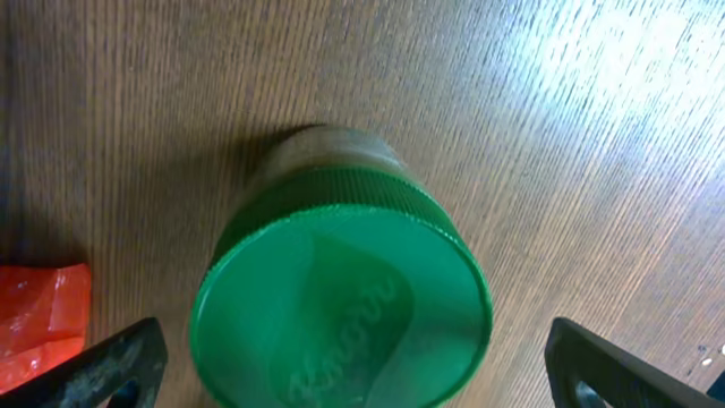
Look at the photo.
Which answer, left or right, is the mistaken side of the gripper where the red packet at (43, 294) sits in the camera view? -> right
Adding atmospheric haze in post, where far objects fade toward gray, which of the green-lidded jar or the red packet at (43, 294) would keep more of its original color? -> the green-lidded jar
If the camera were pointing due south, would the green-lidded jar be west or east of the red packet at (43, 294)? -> west
